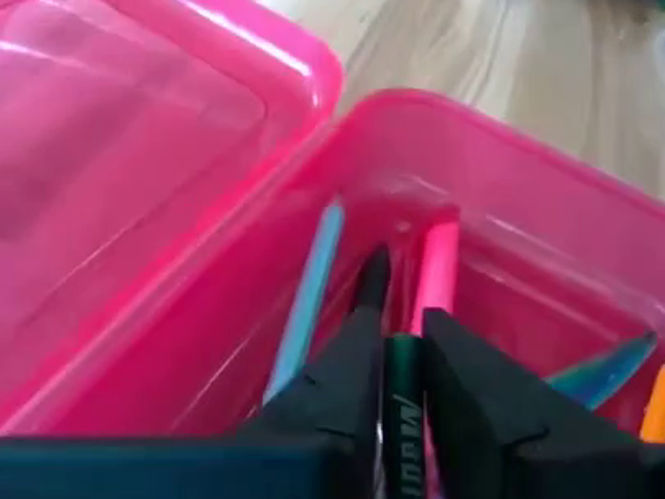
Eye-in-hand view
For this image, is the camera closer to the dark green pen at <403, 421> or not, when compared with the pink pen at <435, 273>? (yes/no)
Yes
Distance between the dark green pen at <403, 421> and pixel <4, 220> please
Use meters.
0.144
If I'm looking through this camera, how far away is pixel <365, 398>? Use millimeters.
69
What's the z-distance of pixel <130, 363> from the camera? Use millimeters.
129
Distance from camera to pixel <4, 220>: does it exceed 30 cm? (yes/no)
No
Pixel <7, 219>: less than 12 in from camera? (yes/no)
Yes
